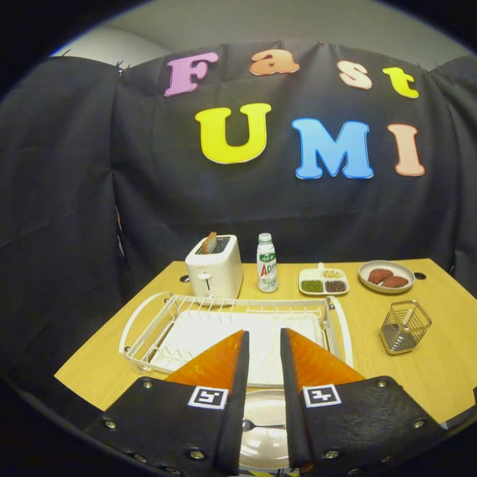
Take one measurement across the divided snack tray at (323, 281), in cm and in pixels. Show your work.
Real span ≈ 15.7 cm
Edge pixels: (298, 279), (347, 279)
Span in pixels = 347 − 298 = 49 px
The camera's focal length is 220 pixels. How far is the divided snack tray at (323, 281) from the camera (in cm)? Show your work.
Depth = focal length × real span / span in pixels = 220 × 15.7 / 49 = 70.5 cm
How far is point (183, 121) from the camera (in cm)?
74.0
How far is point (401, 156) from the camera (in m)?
0.79
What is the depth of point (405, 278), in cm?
59.5
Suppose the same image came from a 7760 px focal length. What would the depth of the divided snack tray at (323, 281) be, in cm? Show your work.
Depth = focal length × real span / span in pixels = 7760 × 15.7 / 49 = 2486.4 cm
